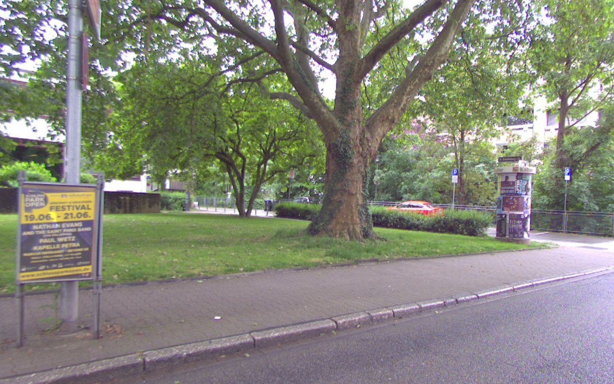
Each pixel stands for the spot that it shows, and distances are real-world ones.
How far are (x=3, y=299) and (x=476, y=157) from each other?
33.1 meters

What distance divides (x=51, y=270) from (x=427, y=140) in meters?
33.3

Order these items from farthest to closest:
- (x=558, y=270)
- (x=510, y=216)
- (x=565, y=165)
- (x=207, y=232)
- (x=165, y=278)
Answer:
(x=565, y=165), (x=510, y=216), (x=207, y=232), (x=558, y=270), (x=165, y=278)

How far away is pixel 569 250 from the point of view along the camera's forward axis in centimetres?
1432

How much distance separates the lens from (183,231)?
14.9 metres

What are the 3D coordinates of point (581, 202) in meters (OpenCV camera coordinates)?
(17.12, 0.60, 26.58)

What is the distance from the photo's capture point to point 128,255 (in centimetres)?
883

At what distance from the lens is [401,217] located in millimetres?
22912

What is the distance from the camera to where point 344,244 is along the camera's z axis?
11157 millimetres

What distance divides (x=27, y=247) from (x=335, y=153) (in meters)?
8.67

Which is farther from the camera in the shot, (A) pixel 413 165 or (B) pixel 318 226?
(A) pixel 413 165

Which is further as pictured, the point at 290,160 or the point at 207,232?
the point at 290,160

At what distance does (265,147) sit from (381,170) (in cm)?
1048

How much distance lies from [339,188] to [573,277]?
6.08 metres

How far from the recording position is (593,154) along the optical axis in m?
23.9

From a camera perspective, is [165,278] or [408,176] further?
[408,176]

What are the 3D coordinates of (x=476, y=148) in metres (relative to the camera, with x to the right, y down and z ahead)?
(12.63, -3.13, 32.38)

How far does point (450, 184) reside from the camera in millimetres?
32962

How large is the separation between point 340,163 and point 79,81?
8.12 meters

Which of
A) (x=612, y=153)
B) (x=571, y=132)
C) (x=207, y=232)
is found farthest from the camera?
(x=571, y=132)

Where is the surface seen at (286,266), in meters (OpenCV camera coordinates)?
(-0.40, 1.42, 8.81)

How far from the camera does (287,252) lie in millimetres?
9929

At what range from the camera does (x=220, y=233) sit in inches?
570
